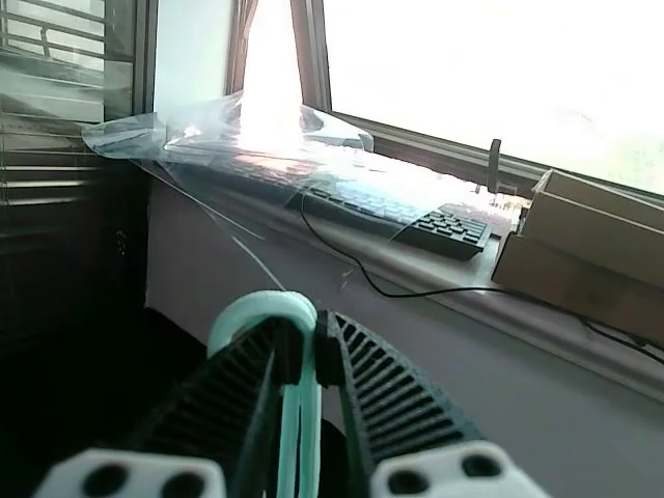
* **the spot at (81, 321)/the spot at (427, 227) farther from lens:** the spot at (81, 321)
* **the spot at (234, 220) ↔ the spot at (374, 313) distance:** 7.4 inches
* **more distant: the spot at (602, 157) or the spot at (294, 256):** the spot at (602, 157)
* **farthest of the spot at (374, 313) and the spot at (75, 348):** the spot at (75, 348)
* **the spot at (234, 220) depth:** 20.9 inches
